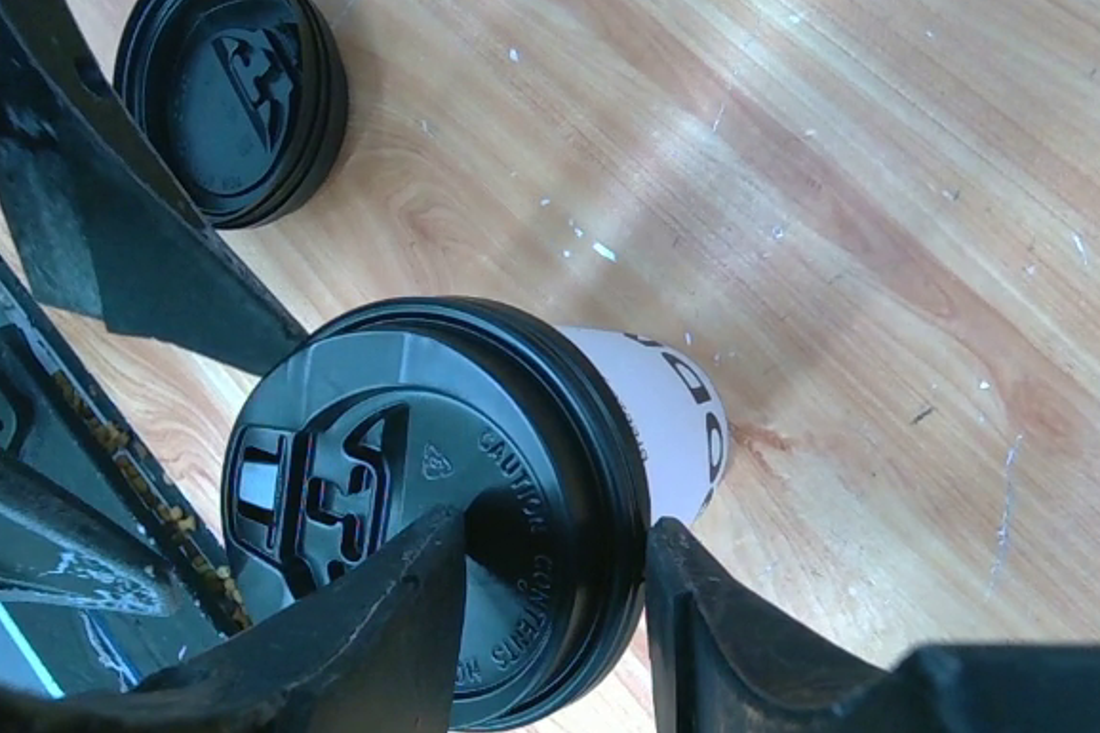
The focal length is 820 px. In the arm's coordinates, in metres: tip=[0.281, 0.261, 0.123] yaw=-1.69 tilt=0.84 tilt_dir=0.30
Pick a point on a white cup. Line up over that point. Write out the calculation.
White cup: pixel (693, 404)
Going straight down, the gripper lands at: (554, 526)
Error right in the picture ~ -0.001 m
Error up in the picture ~ 0.015 m
Picture right, in the arm's axes = (cos(yaw), sin(yaw)) = (cos(-1.69), sin(-1.69)) = (-0.119, -0.993)
Picture up, in the arm's axes = (-sin(yaw), cos(yaw)) = (0.993, -0.119)
Move = error right * picture right + error up * picture up = -0.001 * (-0.119, -0.993) + 0.015 * (0.993, -0.119) = (0.015, -0.001) m
New position = tip + move = (0.281, 0.261) + (0.015, -0.001) = (0.296, 0.260) m
Length of the move = sqrt(0.015**2 + (-0.001)**2) = 0.015 m
Lined up before moving (within 0.02 m)? 0.015 < 0.02, so yes
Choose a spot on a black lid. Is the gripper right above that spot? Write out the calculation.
Black lid: pixel (229, 69)
Going straight down, the gripper lands at: (554, 526)
Error right in the picture ~ -0.174 m
Error up in the picture ~ 0.128 m
Picture right, in the arm's axes = (cos(yaw), sin(yaw)) = (cos(-1.69), sin(-1.69)) = (-0.119, -0.993)
Picture up, in the arm's axes = (-sin(yaw), cos(yaw)) = (0.993, -0.119)
Move = error right * picture right + error up * picture up = -0.174 * (-0.119, -0.993) + 0.128 * (0.993, -0.119) = (0.148, 0.158) m
New position = tip + move = (0.281, 0.261) + (0.148, 0.158) = (0.429, 0.419) m
Length of the move = sqrt(0.148**2 + 0.158**2) = 0.216 m
Lined up (within 0.02 m)? 0.216 >= 0.02, so no
